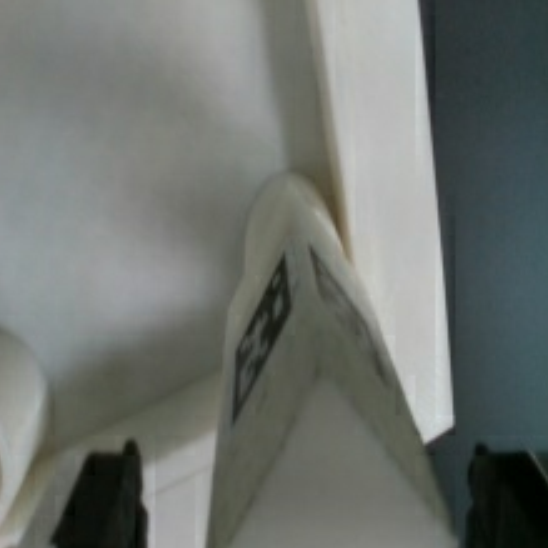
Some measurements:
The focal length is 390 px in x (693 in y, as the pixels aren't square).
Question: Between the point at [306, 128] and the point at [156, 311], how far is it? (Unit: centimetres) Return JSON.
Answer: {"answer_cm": 6.9}

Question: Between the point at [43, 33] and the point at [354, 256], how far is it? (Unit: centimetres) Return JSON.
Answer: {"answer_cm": 10.9}

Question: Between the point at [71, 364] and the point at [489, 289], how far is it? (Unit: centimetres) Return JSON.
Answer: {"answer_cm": 16.7}

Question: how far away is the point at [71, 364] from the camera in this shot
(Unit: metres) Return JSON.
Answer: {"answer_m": 0.155}

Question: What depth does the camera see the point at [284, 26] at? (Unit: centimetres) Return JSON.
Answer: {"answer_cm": 13.3}

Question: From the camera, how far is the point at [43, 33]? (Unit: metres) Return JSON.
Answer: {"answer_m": 0.131}

